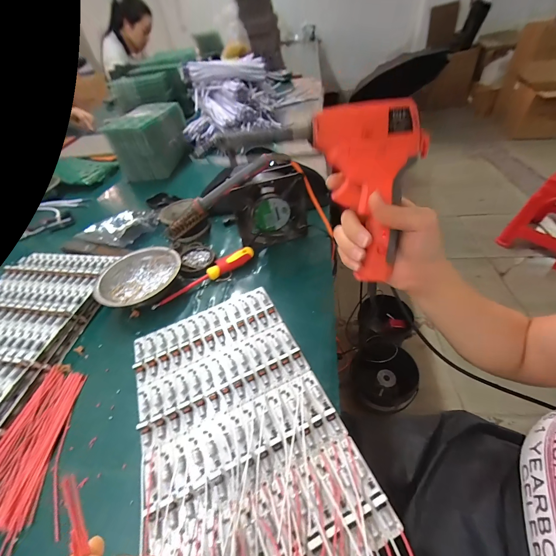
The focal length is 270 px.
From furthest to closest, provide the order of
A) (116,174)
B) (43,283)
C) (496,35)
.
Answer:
(496,35) > (116,174) > (43,283)

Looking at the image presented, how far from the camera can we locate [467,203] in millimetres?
1465

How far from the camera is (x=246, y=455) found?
0.253m

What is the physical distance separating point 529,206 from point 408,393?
95.7 centimetres

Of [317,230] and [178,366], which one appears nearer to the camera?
[178,366]

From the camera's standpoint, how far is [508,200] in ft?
4.750

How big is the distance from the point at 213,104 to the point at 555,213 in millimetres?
1620

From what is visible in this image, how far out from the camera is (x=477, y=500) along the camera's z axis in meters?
0.279

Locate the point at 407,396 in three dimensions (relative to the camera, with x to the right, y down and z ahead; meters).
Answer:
(0.433, 0.398, 0.906)

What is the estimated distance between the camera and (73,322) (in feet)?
1.285

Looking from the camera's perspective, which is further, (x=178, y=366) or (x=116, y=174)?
(x=116, y=174)

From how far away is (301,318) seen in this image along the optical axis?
372mm

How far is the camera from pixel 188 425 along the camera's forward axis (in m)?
0.287

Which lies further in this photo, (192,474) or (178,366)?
(178,366)

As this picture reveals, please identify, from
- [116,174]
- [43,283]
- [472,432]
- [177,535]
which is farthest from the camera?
[116,174]

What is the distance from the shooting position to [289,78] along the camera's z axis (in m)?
1.315

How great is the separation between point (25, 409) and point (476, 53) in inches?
79.39

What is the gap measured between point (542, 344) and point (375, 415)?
27.60 inches

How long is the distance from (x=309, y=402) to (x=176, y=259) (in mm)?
301

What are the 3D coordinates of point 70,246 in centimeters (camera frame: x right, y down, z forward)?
(-41.6, -6.3, 54.1)

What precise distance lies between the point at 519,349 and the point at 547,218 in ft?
4.874

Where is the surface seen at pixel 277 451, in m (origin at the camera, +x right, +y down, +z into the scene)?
(0.000, 0.167, 0.260)

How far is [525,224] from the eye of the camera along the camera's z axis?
1192 mm
